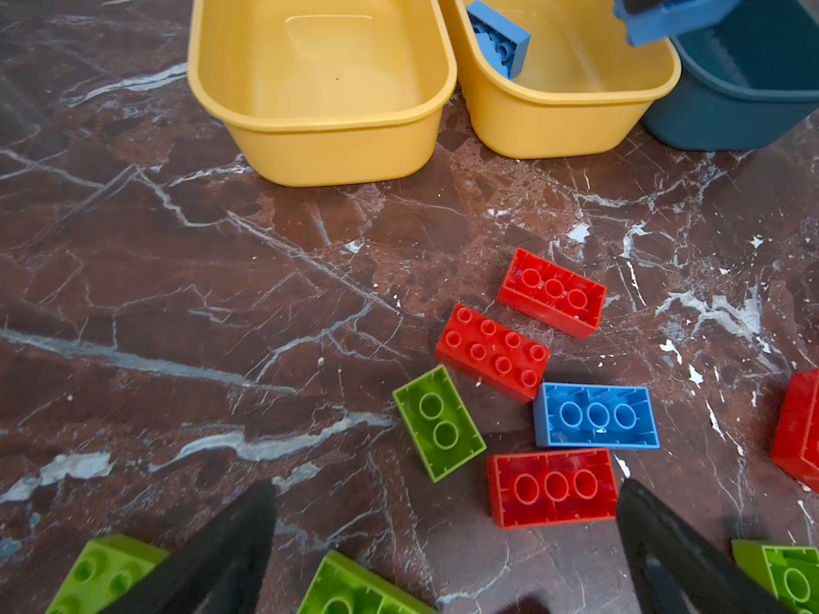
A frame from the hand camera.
<question>Does a tool sliding straight from the green brick at [442, 429] to the red lego at [817, 451] move toward the image's left edge?</question>
<answer>no</answer>
<question>To close the horizontal gap between the red lego at [817, 451] and the gripper by moving only the red lego at [817, 451], should it be shifted right or left?</question>
<answer>left</answer>
